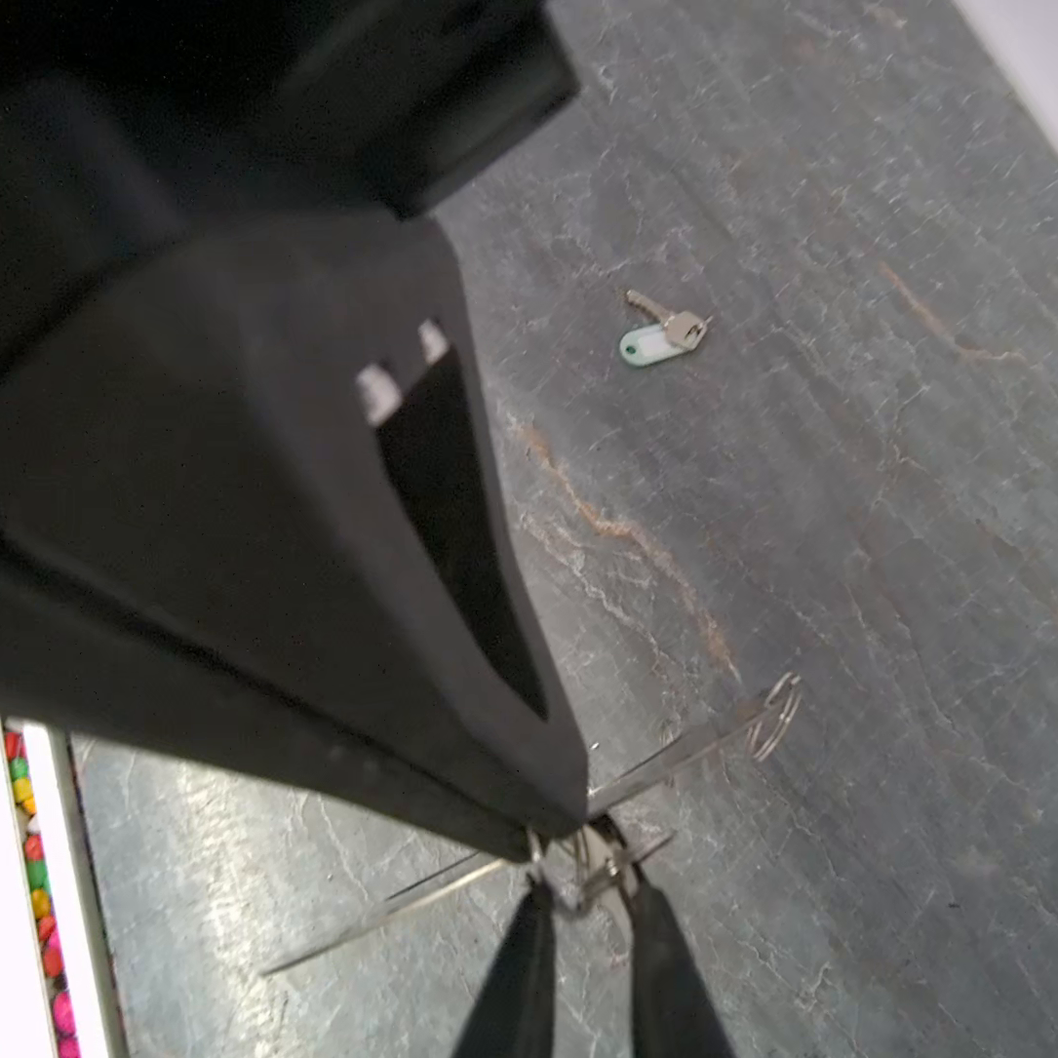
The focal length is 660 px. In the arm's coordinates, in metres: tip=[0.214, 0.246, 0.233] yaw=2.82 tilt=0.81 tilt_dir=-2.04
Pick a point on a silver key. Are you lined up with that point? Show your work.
Silver key: pixel (682, 326)
Where the gripper would land, going straight down: (514, 837)
Error right in the image ≈ 0.093 m
Error up in the image ≈ 0.268 m
Image right, in the arm's axes = (cos(yaw), sin(yaw)) = (cos(2.82), sin(2.82)) = (-0.949, 0.316)
Image up, in the arm's axes = (-sin(yaw), cos(yaw)) = (-0.316, -0.949)
Move = error right · image right + error up · image up = 0.093 · (-0.949, 0.316) + 0.268 · (-0.316, -0.949) = (-0.173, -0.225) m
Goal = tip + move = (0.214, 0.246) + (-0.173, -0.225) = (0.041, 0.021) m
Length of the move = √((-0.173)² + (-0.225)²) = 0.284 m
Lined up (within 0.02 m)? 0.284 ≥ 0.02, so no
